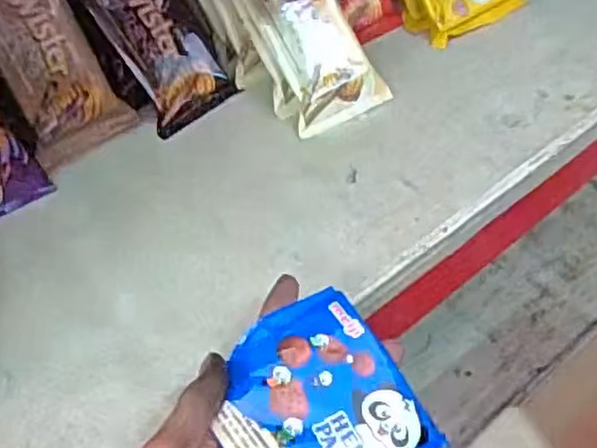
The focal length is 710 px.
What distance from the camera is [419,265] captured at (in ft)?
1.405

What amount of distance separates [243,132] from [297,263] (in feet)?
0.436

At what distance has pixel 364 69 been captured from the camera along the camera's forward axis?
1.709 feet

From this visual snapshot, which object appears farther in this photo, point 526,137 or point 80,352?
point 526,137

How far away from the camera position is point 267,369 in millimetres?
342

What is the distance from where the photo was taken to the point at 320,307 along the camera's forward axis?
1.184ft

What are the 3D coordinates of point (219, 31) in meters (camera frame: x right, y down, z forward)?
(-0.062, -0.151, 0.558)

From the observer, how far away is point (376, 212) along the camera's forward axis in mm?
462

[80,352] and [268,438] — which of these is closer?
[268,438]

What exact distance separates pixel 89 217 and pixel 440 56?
0.294 metres

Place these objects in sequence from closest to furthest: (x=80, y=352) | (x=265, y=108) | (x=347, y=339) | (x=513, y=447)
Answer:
(x=513, y=447)
(x=347, y=339)
(x=80, y=352)
(x=265, y=108)

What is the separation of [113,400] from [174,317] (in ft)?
0.194

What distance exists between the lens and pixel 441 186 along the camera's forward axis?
0.468 m

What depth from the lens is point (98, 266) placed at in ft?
1.532

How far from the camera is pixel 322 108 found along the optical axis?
1.687ft

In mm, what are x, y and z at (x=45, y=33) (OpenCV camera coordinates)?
(-177, -133, 503)

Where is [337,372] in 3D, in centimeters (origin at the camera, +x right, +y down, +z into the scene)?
(1.9, 7.1, 34.3)

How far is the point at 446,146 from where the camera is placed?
0.498m

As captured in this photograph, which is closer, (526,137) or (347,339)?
(347,339)

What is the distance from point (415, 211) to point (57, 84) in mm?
270

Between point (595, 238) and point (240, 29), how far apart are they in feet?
2.052

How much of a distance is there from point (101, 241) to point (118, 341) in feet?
0.279

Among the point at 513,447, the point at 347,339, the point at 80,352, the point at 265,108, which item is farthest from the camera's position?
the point at 265,108
